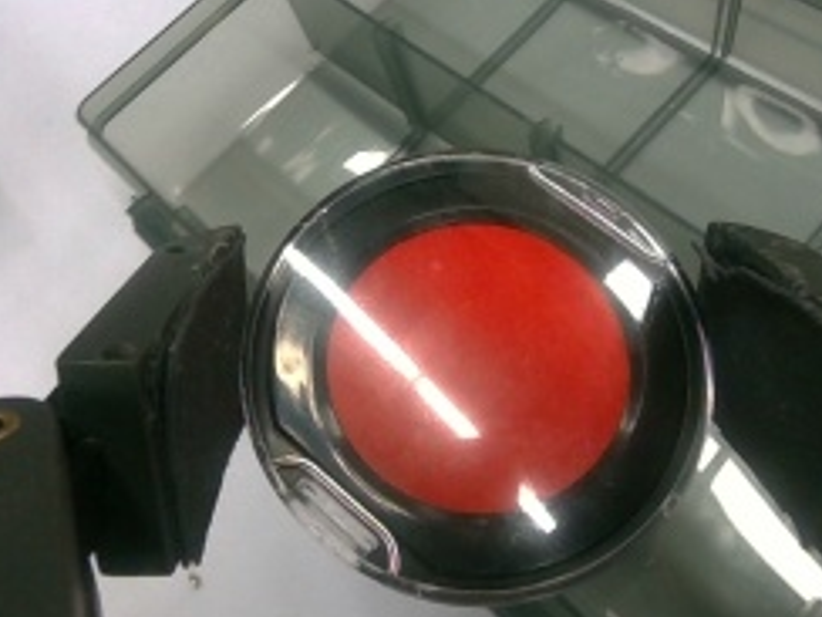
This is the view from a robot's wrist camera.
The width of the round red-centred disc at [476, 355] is 3.4 cm.
